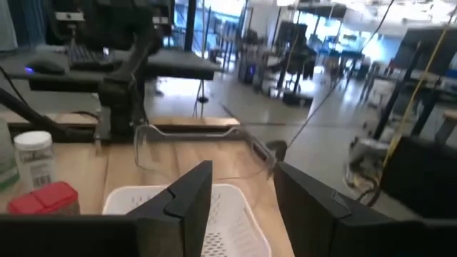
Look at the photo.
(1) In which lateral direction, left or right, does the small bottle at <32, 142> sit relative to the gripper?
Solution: left
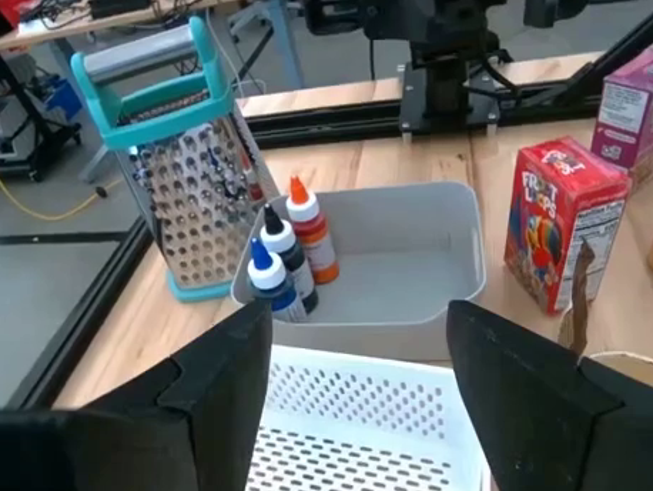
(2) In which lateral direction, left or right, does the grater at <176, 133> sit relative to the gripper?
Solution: left
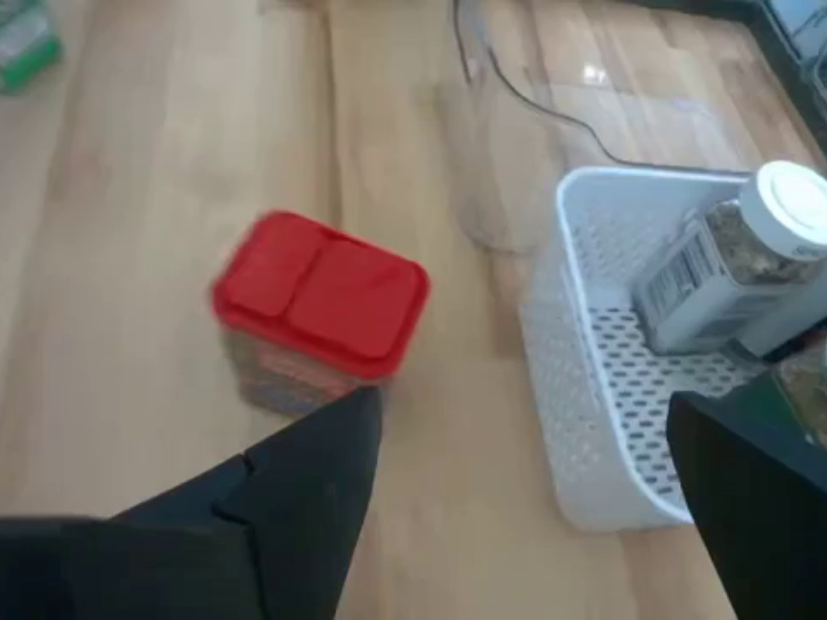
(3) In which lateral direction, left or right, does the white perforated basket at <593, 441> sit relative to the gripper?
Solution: right
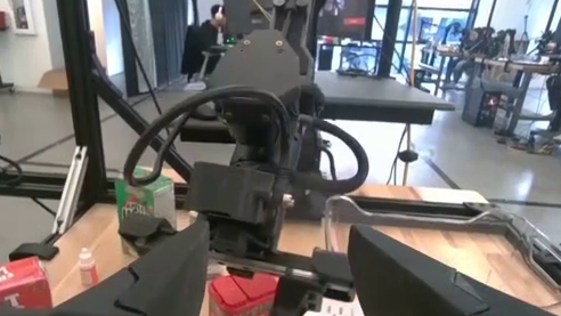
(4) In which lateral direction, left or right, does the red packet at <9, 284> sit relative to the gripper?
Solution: left
